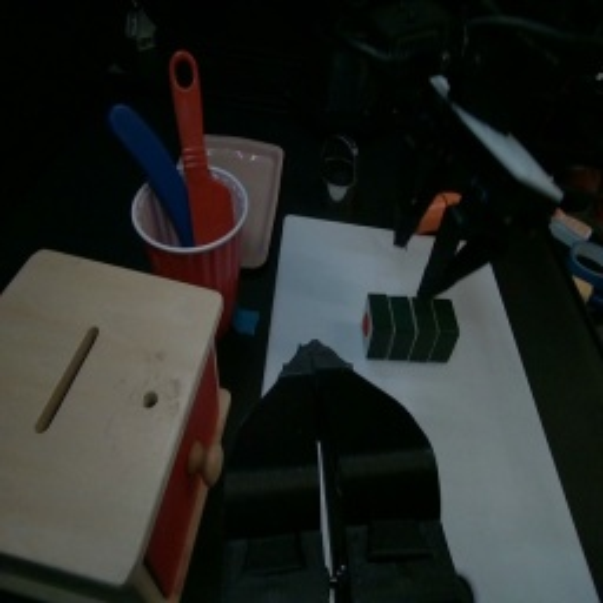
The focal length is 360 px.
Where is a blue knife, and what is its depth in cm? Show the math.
Position in the image: (126, 123)
Endpoints: (149, 178), (173, 163)
Size in pixels = sqrt((173 - 149)^2 + (178 - 163)^2) = 28 px
True size: about 2.4 cm
Depth = focal length * true size / size in pixels = 360 * 2.4 / 28 = 30.9 cm
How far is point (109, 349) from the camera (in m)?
0.219
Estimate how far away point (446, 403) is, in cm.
33.7
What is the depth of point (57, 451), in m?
0.186
